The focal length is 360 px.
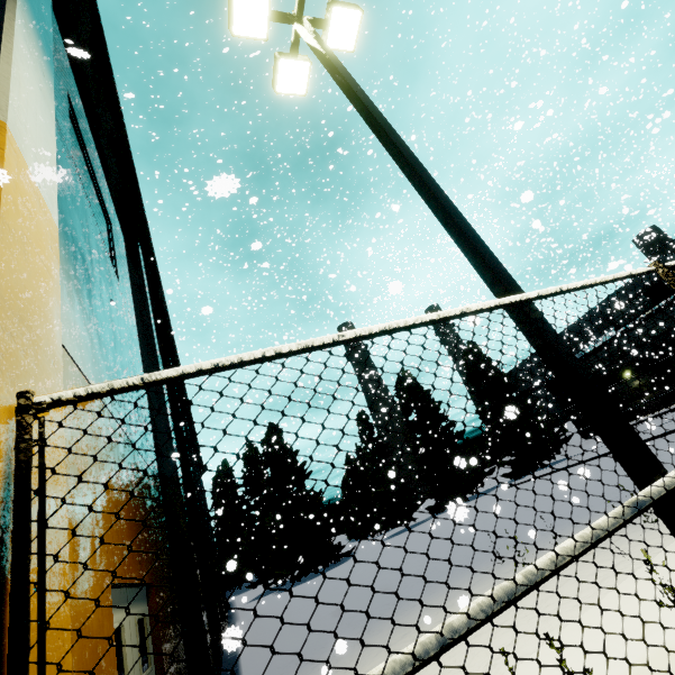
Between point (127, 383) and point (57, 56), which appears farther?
point (57, 56)

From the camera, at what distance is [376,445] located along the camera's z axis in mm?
35258

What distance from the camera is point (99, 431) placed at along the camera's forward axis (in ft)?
16.8

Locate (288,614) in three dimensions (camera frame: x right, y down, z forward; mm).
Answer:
(-2129, 11982, 15823)

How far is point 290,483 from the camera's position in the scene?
119ft

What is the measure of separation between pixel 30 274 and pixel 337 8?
725cm

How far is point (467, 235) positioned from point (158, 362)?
37.1 feet

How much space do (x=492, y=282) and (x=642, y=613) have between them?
392 cm

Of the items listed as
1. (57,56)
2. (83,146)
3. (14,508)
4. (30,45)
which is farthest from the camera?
(83,146)

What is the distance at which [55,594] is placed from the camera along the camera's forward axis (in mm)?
1746

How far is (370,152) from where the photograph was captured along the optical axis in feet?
31.6

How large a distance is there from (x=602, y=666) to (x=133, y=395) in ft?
30.4

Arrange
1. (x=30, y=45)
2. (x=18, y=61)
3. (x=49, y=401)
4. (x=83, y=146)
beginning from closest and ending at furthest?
(x=49, y=401) < (x=18, y=61) < (x=30, y=45) < (x=83, y=146)

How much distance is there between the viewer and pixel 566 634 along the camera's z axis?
13.7 feet

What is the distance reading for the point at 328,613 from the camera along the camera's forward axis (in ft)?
40.1

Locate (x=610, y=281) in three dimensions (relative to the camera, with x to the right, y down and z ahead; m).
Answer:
(2.69, -0.56, 3.53)

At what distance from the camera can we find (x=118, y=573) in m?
4.65

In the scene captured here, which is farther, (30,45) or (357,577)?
(357,577)

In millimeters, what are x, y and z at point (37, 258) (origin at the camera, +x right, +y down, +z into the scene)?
(-2036, -537, 2435)

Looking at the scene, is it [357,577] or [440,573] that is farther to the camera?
[357,577]

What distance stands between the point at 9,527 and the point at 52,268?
6.44ft

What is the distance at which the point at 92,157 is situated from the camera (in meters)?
10.3

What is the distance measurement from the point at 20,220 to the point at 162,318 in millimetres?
18929
